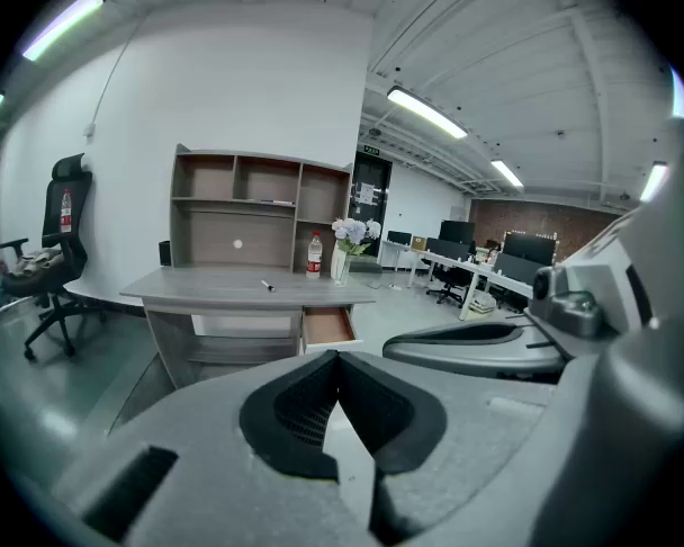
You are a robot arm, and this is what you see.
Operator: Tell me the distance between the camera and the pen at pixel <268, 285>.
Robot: Approximately 642 millimeters.
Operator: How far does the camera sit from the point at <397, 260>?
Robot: Approximately 4139 millimeters.
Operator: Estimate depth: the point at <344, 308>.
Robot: Approximately 709 millimeters.
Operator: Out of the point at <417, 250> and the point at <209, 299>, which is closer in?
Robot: The point at <209, 299>.
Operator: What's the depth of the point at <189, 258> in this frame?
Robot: Approximately 739 millimeters.
